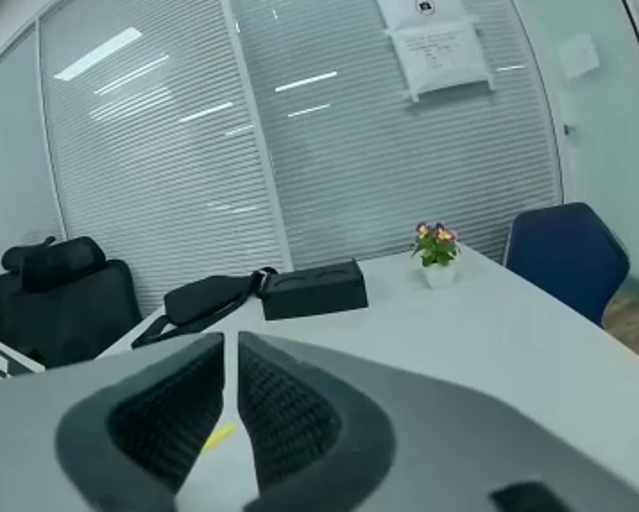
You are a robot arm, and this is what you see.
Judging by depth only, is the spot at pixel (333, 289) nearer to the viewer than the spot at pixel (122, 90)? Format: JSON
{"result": true}

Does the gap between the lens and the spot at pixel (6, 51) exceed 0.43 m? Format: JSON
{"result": true}

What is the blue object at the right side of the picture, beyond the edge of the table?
It is a blue chair.

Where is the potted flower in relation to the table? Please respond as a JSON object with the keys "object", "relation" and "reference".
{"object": "potted flower", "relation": "on", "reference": "table"}

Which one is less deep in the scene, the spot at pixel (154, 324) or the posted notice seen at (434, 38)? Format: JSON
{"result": "spot at pixel (154, 324)"}

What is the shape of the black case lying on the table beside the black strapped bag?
The black case is an elongated rectangular box.

